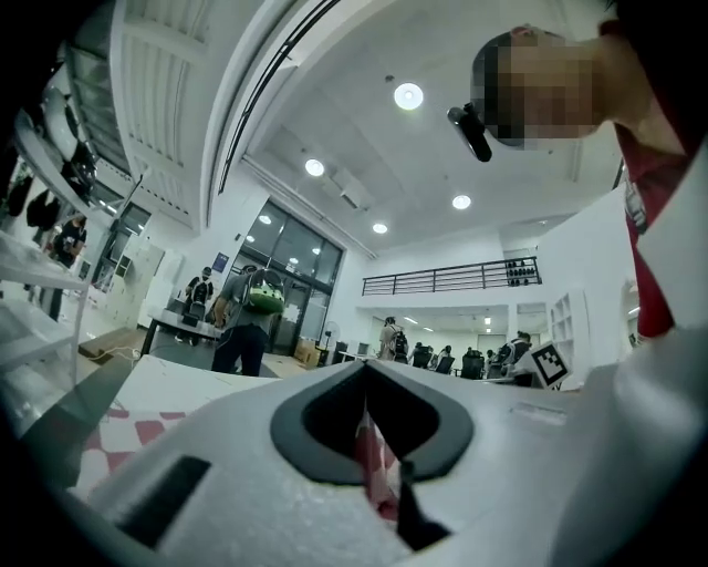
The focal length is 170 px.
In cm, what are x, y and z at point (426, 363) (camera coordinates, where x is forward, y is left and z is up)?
(373.9, -167.7, -207.8)

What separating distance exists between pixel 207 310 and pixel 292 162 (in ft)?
16.110

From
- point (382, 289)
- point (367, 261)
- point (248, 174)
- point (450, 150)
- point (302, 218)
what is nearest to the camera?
point (450, 150)

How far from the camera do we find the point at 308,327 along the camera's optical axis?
5.472m

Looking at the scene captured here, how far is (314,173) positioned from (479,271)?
5546 millimetres

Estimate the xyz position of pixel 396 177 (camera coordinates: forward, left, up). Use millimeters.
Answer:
(4534, -1138, 3116)

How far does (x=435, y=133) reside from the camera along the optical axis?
121.45 inches

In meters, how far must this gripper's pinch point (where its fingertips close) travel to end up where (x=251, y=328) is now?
1.453

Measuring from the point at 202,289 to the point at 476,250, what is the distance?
24.082 ft

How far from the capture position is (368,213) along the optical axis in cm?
601.0

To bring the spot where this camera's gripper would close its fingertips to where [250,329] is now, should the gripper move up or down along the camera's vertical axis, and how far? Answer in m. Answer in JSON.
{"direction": "down", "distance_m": 0.350}

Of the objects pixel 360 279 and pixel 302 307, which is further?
pixel 360 279

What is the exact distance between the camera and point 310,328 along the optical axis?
552.6 cm

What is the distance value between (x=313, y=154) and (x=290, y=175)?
1.146 m

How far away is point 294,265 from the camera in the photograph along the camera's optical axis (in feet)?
17.556

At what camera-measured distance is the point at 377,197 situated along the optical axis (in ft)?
17.521

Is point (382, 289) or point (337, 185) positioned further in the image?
point (382, 289)

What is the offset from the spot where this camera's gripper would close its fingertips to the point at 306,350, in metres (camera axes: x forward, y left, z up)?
(4.410, 1.517, -1.985)

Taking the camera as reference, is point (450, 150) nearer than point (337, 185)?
Yes

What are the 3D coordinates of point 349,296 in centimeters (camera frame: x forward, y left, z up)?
(662.7, 39.8, -63.3)

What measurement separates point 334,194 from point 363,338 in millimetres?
5742

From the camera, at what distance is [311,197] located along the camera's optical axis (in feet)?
17.724

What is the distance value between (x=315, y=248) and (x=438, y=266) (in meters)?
4.462

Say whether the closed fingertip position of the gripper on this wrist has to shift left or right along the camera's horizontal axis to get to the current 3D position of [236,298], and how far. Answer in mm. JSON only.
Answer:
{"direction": "left", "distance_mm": 1038}

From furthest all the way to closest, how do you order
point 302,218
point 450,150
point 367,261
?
point 367,261, point 302,218, point 450,150

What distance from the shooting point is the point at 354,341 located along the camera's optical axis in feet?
10.152

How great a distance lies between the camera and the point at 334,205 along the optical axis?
18.884 ft
